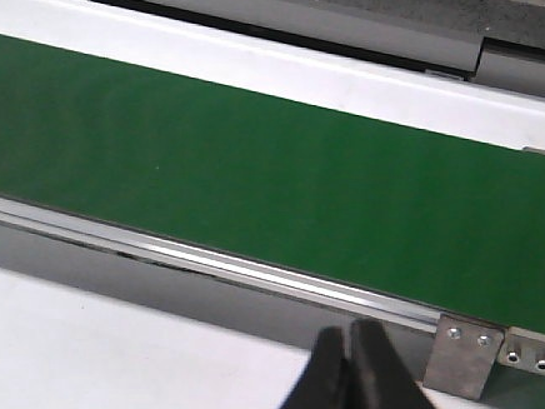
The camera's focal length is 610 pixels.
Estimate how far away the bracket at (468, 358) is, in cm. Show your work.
Actual span ≈ 3.3 cm
Edges: (432, 349), (492, 365)
Span in pixels = √((492 - 432)² + (365 - 349)²) = 62 px
Depth = focal length · actual span / span in pixels = 610 · 3.3 / 62 = 32.5 cm
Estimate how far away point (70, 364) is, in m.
0.352
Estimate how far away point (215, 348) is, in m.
0.367
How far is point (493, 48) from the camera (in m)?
0.572
